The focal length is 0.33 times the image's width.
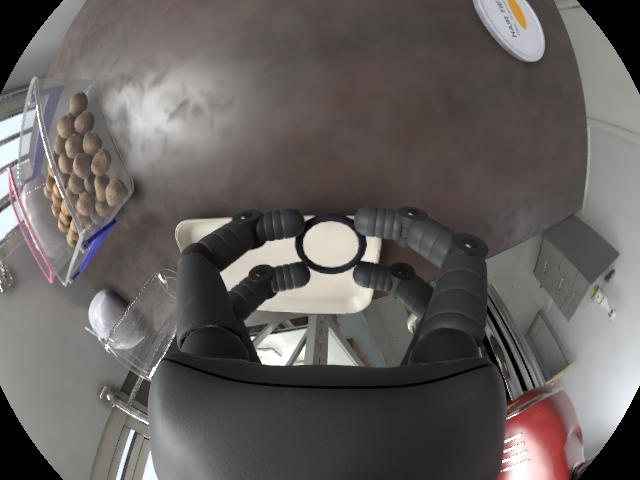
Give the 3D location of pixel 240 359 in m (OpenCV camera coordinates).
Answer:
(-0.018, 0.027, 0.041)

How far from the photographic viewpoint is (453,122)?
0.151 meters

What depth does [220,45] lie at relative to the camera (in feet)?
0.400

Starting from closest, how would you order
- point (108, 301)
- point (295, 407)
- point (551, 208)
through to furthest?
point (295, 407)
point (551, 208)
point (108, 301)

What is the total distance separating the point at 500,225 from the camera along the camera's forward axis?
0.202m

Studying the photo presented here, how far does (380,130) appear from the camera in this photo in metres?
0.165

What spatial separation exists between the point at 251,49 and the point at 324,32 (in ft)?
0.216

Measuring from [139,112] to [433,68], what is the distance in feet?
1.028

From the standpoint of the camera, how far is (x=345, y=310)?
26.5 centimetres

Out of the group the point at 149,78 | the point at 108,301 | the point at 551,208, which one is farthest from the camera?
the point at 108,301

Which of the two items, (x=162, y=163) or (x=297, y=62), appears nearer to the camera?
(x=297, y=62)

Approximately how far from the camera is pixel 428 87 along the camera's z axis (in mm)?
137

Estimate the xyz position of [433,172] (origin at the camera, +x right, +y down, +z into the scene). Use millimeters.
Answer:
(111, -66, 180)

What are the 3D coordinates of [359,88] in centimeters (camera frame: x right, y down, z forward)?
(3.4, -12.9, 14.6)

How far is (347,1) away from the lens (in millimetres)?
98

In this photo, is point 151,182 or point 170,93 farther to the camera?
point 151,182

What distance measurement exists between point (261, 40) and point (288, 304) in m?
0.303

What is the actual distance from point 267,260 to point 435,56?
28.3 cm

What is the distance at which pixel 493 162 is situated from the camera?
0.539 feet

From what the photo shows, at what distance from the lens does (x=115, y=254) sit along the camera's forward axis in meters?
0.272

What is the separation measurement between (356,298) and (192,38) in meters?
0.360

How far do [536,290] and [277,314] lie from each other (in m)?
2.488

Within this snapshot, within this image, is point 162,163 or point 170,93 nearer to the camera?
point 170,93
